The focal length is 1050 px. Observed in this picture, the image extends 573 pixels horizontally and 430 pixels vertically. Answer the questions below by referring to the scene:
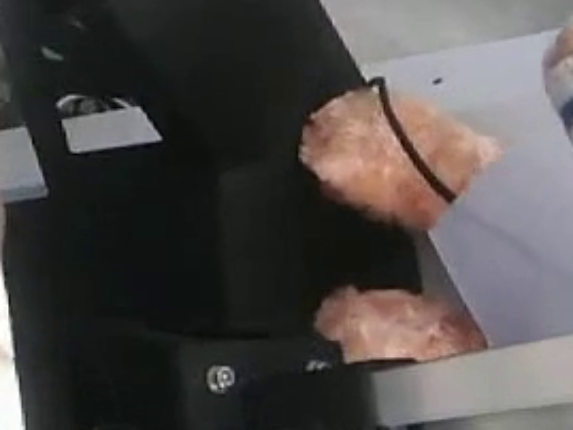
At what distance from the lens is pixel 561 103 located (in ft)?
1.342

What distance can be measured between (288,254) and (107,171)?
0.342 feet

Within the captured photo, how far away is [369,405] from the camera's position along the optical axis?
11.22 inches

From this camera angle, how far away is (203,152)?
471mm

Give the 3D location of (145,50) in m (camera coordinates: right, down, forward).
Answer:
(-0.057, -0.067, 0.420)

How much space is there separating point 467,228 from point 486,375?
0.335ft

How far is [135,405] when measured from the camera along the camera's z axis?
0.336 m

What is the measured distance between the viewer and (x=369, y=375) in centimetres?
28.6

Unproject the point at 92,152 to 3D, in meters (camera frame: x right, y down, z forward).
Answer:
(-0.097, -0.032, 0.518)

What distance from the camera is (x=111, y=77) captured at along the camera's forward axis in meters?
0.452

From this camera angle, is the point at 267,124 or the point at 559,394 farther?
the point at 267,124

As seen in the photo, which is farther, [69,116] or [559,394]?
[69,116]

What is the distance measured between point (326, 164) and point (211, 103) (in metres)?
0.063

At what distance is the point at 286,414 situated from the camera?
0.307 m

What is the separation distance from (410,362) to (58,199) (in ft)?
0.984

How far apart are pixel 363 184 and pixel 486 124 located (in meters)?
0.081

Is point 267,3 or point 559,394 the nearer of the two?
point 559,394

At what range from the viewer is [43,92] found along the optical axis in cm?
47.2

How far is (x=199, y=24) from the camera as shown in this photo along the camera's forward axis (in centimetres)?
43.2

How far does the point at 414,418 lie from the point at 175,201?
236mm

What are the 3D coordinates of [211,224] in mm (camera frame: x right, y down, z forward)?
(-34, 4, 473)
